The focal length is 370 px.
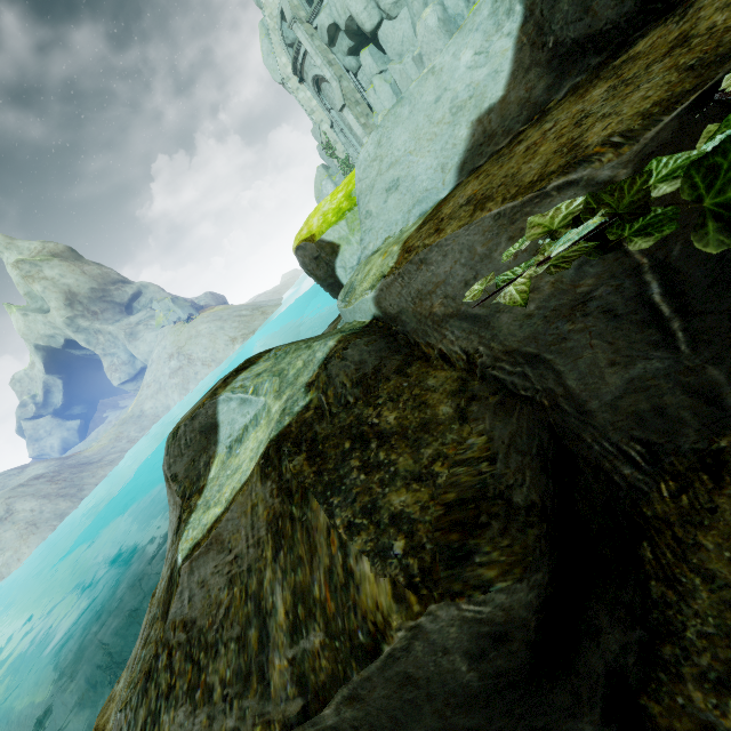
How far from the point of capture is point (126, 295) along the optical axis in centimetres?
5603

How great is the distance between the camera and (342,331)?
3.04 meters

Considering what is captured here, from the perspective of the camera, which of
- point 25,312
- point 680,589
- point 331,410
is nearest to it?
point 680,589

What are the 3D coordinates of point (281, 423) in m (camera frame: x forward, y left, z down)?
(2.44, 0.56, 0.39)

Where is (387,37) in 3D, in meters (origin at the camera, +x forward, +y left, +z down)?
(24.94, -1.52, -22.40)

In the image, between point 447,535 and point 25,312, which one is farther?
point 25,312

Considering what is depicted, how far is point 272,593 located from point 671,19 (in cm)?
324

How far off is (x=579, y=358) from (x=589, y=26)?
1.81m

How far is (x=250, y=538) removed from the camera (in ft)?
6.66

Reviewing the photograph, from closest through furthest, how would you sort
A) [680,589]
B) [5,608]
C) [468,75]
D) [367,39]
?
[680,589] → [468,75] → [5,608] → [367,39]

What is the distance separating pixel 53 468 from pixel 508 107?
45999 mm

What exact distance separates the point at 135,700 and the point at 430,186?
3924 mm

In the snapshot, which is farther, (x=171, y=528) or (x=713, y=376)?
(x=171, y=528)

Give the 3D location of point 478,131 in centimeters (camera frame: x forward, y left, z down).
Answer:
(268, -83, -171)

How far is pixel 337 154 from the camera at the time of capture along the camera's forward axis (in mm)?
36250

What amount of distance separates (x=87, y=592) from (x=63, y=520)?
8.84 metres

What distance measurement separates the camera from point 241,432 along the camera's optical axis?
9.75ft

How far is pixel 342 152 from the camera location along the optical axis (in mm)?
36156

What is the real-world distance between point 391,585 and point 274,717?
2.59 ft

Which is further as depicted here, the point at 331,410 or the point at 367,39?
the point at 367,39

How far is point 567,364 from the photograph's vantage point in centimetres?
173

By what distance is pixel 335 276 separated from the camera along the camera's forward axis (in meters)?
5.77

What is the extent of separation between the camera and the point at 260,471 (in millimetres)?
2227
